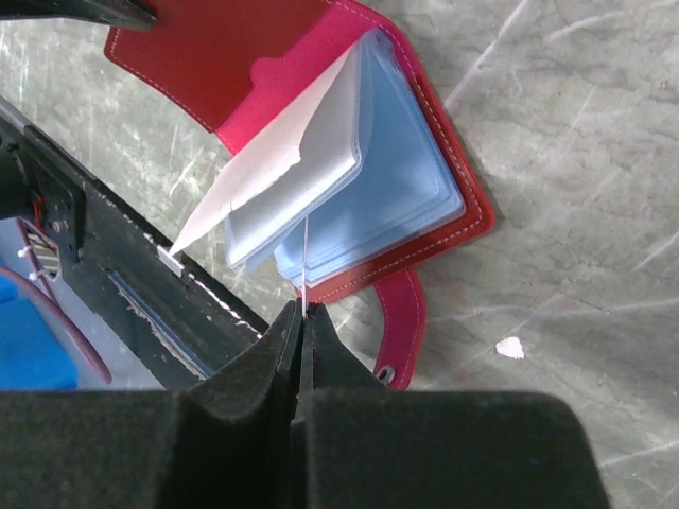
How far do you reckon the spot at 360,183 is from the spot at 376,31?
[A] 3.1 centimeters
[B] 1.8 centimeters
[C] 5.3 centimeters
C
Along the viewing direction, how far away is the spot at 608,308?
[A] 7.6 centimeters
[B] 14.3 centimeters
B
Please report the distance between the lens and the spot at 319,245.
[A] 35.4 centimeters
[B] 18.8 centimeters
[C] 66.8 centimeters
B
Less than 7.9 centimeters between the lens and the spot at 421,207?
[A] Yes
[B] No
B
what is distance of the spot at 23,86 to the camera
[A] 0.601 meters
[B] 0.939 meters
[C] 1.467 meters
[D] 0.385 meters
D
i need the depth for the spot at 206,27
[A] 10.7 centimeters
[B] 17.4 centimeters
B
